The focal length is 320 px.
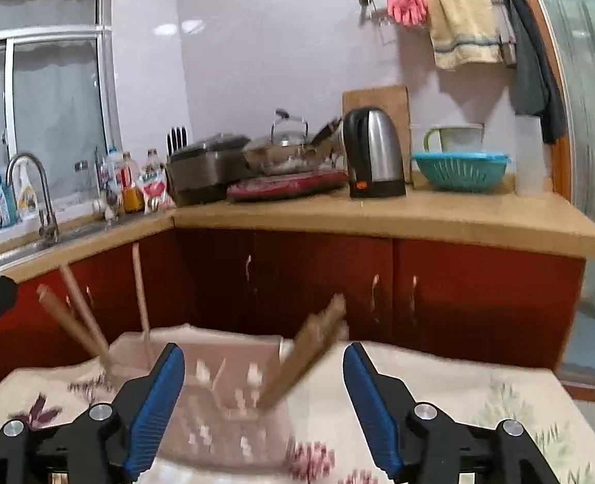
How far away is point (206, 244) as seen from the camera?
0.92 metres

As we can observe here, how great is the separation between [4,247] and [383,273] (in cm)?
137.2

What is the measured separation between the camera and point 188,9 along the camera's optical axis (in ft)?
4.64

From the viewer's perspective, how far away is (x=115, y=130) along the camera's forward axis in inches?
52.47

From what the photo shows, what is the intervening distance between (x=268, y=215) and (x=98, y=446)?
2.268 ft

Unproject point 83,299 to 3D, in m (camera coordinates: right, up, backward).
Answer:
(-0.596, -0.150, -0.734)

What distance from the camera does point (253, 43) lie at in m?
1.26

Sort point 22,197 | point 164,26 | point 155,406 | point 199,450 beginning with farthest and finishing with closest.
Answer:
point 164,26 > point 22,197 > point 199,450 > point 155,406

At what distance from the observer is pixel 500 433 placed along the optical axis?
0.208ft

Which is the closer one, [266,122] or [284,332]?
[284,332]

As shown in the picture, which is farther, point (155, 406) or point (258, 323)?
point (258, 323)

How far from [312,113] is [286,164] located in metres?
0.41

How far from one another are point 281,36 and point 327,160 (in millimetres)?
663

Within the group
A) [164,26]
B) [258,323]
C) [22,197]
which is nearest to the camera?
[258,323]

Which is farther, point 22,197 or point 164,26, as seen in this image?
point 164,26

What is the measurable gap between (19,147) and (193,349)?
1494 mm

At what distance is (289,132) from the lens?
0.89 meters

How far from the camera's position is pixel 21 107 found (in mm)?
993

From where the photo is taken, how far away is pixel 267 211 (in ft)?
2.50

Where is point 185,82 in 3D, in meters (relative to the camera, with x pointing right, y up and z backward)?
(-0.615, 0.932, -1.583)

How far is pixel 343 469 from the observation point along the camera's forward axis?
0.27 metres

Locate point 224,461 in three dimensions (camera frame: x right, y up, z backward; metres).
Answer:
(-0.072, -0.227, -0.267)

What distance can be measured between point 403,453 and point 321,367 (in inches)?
17.22
